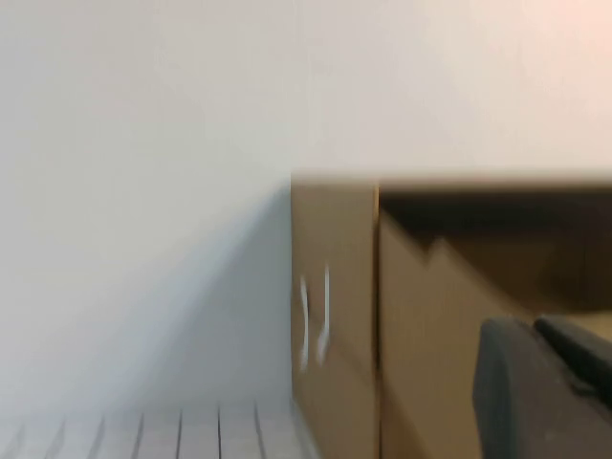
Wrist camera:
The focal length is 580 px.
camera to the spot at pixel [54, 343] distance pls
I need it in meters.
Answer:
0.647 m
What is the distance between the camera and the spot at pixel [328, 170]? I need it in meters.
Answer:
0.664 m
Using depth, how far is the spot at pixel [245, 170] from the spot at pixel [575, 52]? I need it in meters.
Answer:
0.414 m
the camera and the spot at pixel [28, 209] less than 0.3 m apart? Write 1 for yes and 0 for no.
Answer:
0
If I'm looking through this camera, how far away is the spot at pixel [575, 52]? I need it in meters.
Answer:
0.694 m
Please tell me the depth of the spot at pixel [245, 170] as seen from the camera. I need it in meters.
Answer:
0.647 m
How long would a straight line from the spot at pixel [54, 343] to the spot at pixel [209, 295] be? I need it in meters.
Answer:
0.175 m
